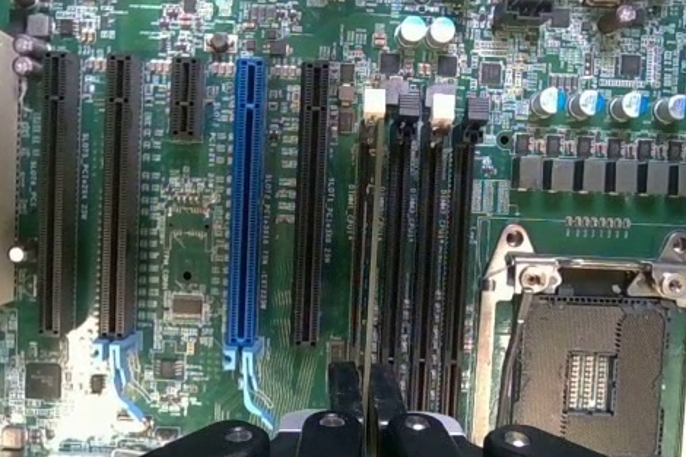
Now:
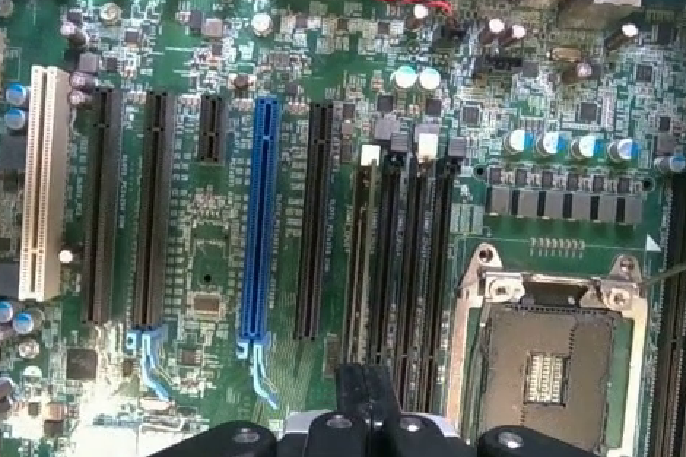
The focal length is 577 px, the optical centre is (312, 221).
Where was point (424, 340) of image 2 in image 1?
[444, 342]
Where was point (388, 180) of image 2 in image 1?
[397, 152]
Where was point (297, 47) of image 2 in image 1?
[284, 0]
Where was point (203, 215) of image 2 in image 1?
[180, 201]
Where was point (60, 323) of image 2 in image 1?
[16, 333]
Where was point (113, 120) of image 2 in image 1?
[68, 92]
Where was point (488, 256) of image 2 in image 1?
[517, 239]
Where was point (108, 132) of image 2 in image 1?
[63, 105]
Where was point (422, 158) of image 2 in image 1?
[437, 124]
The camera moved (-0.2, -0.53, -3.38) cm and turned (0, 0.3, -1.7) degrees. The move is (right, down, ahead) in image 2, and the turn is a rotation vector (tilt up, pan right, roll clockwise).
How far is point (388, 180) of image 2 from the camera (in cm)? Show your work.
Same point in image 1: (397, 152)
Lens distortion: small
With the camera's turn undone = (397, 152) rotated by (0, -0.3, 1.7) degrees = (396, 155)
Parallax in y = 155 - 180 = -25 px
Pixels from centre = 155 - 221 = -66 px
Depth = (focal length · move down - pixels from centre · move ahead) / parallax = (577 · (-0.53) - (-66) · (-3.38)) / (-25) = (-305.81 - 223.08) / (-25) = -528.89 / (-25) = 21.2 cm
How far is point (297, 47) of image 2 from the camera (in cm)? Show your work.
Same point in image 1: (284, 0)
Lens distortion: small
With the camera's turn undone = (284, 0) rotated by (0, -0.3, 1.7) degrees = (288, -1)
Parallax in y = -1 - 47 = -48 px
Pixels from centre = -1 - 221 = -222 px
Depth = (focal length · move down - pixels from centre · move ahead) / parallax = (577 · (-0.53) - (-222) · (-3.38)) / (-48) = (-305.81 - 750.36) / (-48) = -1056.17 / (-48) = 22.0 cm
